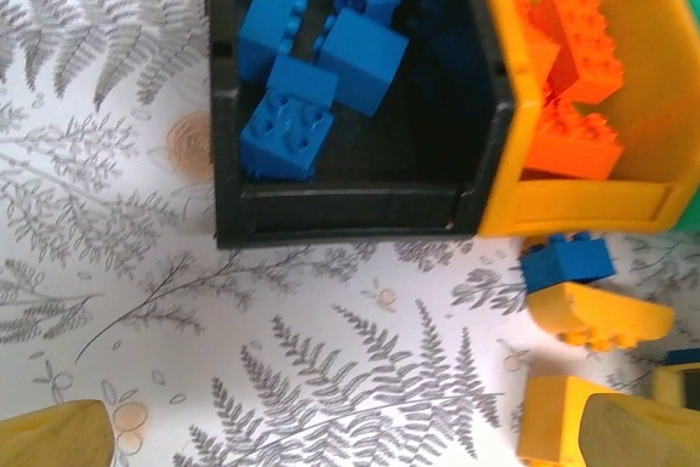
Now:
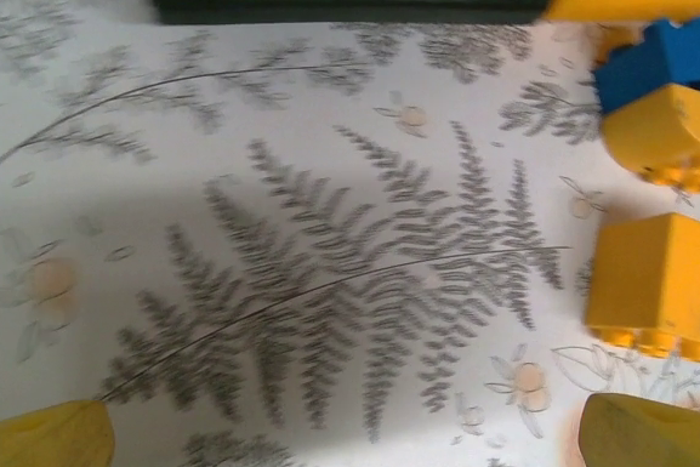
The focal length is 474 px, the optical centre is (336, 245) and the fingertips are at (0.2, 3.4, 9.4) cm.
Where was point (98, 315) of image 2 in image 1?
[160, 444]
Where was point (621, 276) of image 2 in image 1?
[539, 419]
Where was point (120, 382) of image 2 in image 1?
out of view
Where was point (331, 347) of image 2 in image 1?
out of view
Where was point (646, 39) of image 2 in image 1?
[549, 245]
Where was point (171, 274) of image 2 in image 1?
[213, 413]
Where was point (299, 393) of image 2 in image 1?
out of view
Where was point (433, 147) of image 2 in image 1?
[401, 319]
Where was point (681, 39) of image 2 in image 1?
[571, 249]
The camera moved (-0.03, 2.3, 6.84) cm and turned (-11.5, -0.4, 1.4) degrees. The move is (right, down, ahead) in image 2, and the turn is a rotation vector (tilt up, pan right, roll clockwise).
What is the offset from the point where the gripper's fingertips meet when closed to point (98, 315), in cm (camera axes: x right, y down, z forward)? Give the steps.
In image 1: (160, 444)
Lens distortion: small
With the camera's turn undone = (160, 444) rotated by (11.5, 0.4, -1.4) degrees = (178, 343)
Disparity in x = 178 - 98 = 80 px
Pixels from centre = 178 - 336 = -158 px
Depth = (focal length * move right - pixels from centre * move ahead) / disparity = (474 * (-0.03) - (-158) * 6.84) / 80 = (-14.22 - (-1080.72)) / 80 = 1066.5 / 80 = 13.3 cm
Right of the camera = (x - centre x) * depth / focal length = (98 - 336) * 13.3 / 474 = -6.7 cm
Down from the camera = (y - centre y) * depth / focal length = (315 - 245) * 13.3 / 474 = 2.0 cm
Offset = (right, down, depth) - fingertips = (-6.7, 2.0, 13.3) - (0.2, 3.4, 9.4) = (-6.9, -1.4, 3.9) cm
Would closing now pinch that exact spot? no
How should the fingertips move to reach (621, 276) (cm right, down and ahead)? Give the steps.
In image 1: (539, 419)
Lens distortion: small
With the camera's turn undone = (539, 419) rotated by (11.5, 0.4, -1.4) degrees = (536, 313)
Disparity in x = 536 - 621 = -85 px
Pixels from centre = 536 - 336 = 200 px
Depth = (focal length * move right - pixels from centre * move ahead) / disparity = (474 * (-0.03) - 200 * 6.84) / (-85) = (-14.22 - 1368) / (-85) = -1382.22 / (-85) = 16.3 cm
Right of the camera = (x - centre x) * depth / focal length = (621 - 336) * 16.3 / 474 = 9.8 cm
Down from the camera = (y - centre y) * depth / focal length = (276 - 245) * 16.3 / 474 = 1.1 cm
Offset = (right, down, depth) - fingertips = (9.8, 1.1, 16.3) - (0.2, 3.4, 9.4) = (9.6, -2.3, 6.9) cm
Would closing now pinch that exact spot? no
